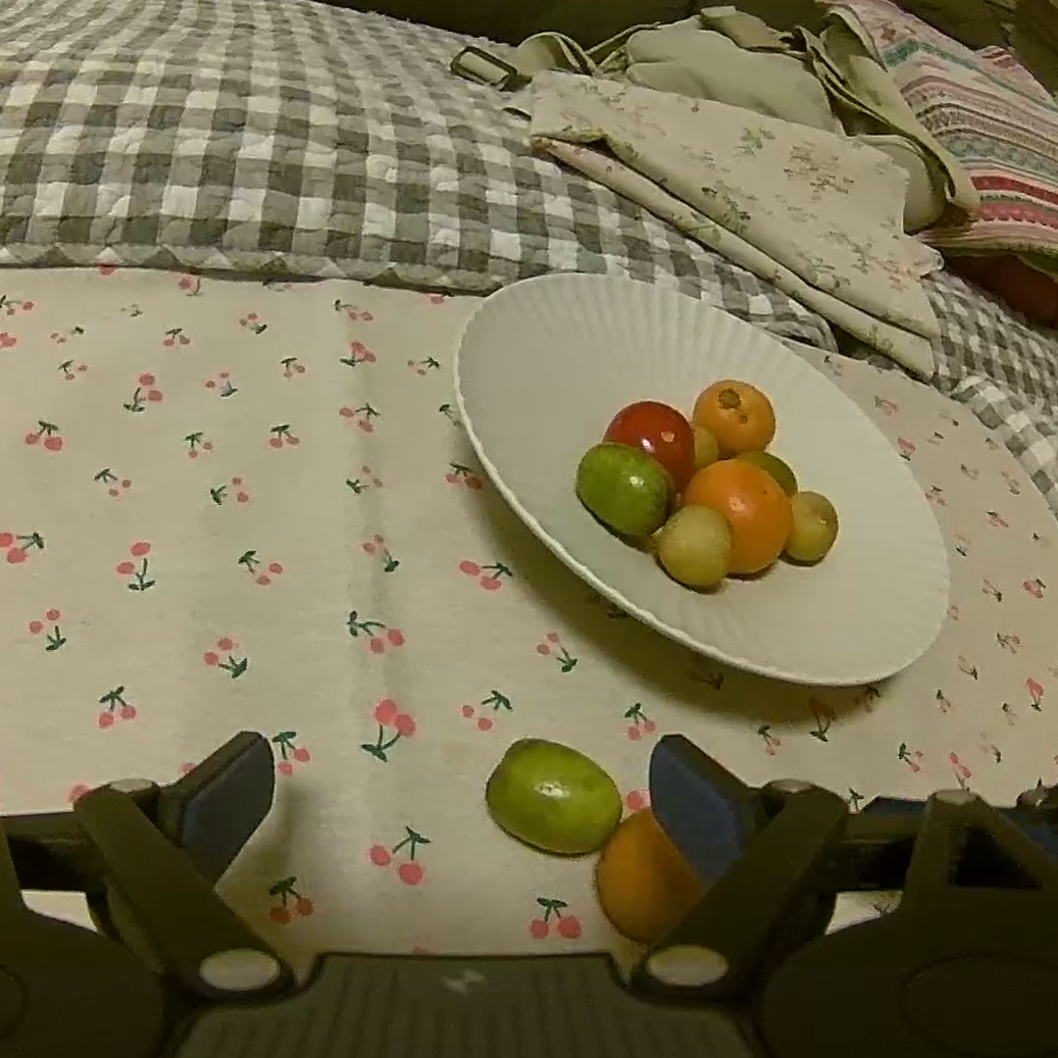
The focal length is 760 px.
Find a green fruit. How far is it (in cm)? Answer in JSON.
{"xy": [552, 795], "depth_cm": 18.3}
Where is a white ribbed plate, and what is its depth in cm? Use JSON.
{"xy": [555, 360], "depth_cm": 29.6}
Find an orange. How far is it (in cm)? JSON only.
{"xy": [638, 877], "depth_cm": 17.2}
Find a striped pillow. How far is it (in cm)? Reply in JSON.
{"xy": [1013, 148], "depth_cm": 47.4}
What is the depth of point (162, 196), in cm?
29.3
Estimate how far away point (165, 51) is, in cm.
33.5
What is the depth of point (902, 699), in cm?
26.5
